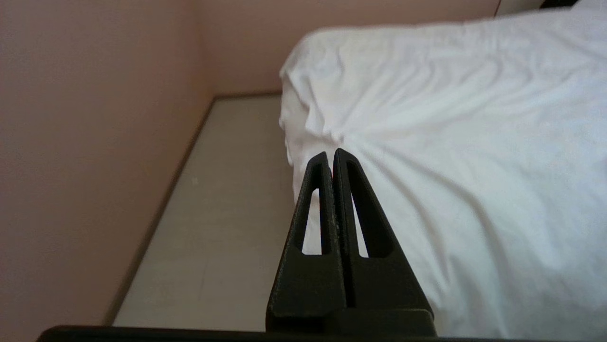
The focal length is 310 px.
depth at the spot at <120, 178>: 111.6 centimeters
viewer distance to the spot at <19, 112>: 71.8 centimeters
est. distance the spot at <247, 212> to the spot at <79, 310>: 70.5 centimeters
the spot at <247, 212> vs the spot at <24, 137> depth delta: 69.6 centimeters
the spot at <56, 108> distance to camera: 83.2 centimeters
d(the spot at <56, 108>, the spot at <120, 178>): 34.5 centimeters
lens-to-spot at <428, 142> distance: 62.1 centimeters
